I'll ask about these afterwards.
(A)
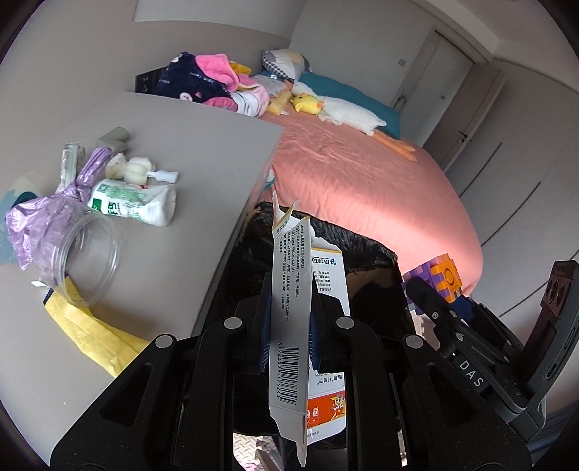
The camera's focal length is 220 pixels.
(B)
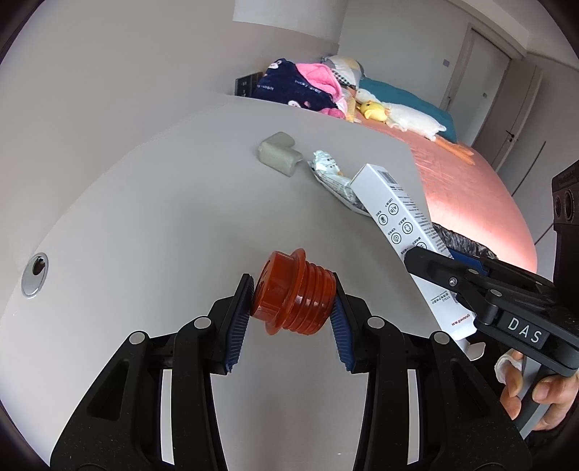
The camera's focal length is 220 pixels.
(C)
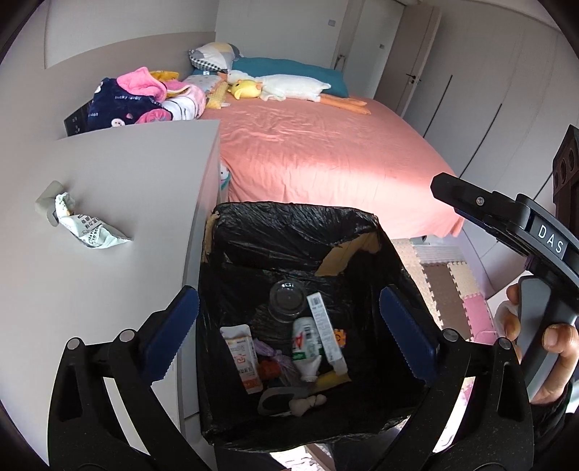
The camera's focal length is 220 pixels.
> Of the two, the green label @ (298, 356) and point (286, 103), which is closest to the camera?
the green label @ (298, 356)
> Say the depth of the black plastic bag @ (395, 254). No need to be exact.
around 359 mm
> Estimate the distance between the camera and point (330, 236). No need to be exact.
around 444 mm
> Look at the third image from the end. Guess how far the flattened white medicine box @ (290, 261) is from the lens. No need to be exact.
around 110 mm
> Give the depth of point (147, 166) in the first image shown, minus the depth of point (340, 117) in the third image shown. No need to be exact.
-1065 mm
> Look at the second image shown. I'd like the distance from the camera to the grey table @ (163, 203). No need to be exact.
around 230 mm
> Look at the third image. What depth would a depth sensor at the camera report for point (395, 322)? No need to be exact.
around 87 mm
